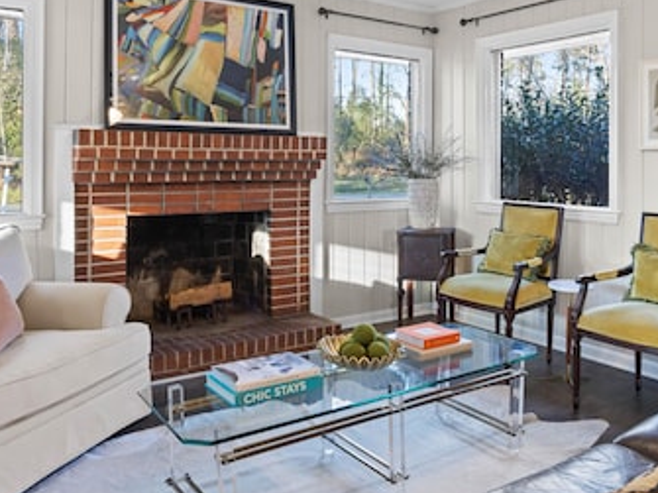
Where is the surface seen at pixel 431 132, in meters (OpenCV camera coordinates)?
(0.84, -0.93, 5.24)

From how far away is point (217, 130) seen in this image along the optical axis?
167 inches

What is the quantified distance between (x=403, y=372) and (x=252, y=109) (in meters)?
2.40

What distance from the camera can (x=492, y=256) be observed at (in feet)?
14.3

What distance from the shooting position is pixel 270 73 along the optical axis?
4.42m

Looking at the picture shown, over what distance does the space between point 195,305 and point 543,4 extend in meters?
3.06

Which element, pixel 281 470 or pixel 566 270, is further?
pixel 566 270

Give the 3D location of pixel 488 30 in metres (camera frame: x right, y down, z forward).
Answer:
(1.20, -1.62, 4.72)

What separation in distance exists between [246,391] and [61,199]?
202 centimetres

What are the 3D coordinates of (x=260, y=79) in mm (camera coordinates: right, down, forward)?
(-449, -1121, 4383)

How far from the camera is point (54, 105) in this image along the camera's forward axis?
3.82 m

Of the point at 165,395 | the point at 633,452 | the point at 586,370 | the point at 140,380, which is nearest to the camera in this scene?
the point at 633,452

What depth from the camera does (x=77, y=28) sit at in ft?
12.6

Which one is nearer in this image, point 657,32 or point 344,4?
point 657,32

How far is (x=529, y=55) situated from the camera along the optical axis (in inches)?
181

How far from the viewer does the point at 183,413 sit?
2.31 metres

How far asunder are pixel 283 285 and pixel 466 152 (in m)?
1.78

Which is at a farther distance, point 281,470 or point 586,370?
point 586,370

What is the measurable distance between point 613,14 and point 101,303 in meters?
3.34

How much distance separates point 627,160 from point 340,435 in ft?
7.99

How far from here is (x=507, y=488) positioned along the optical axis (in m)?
1.61

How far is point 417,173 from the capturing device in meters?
4.75

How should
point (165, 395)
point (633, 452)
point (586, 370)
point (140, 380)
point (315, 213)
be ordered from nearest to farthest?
point (633, 452), point (165, 395), point (140, 380), point (586, 370), point (315, 213)
